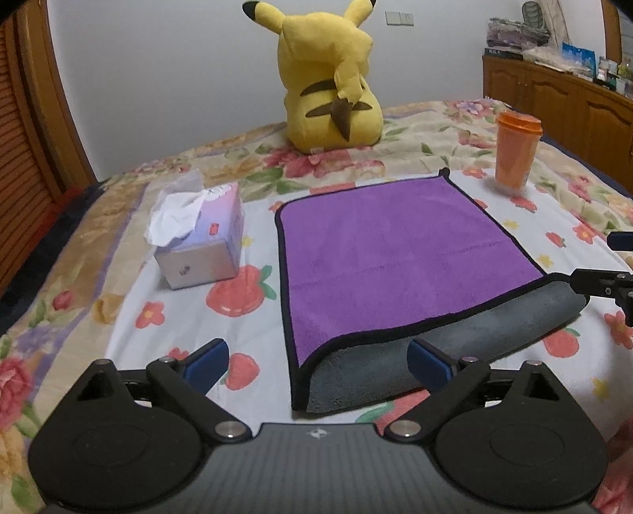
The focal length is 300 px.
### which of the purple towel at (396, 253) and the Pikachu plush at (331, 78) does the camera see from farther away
The Pikachu plush is farther.

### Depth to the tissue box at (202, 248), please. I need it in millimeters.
Roughly 307 mm.

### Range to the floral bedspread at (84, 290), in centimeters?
Roughly 36.9 cm from the viewpoint.

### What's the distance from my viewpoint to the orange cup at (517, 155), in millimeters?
368 mm.

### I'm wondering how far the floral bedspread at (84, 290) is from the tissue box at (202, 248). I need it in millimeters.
~267 mm

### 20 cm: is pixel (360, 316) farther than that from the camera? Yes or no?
yes

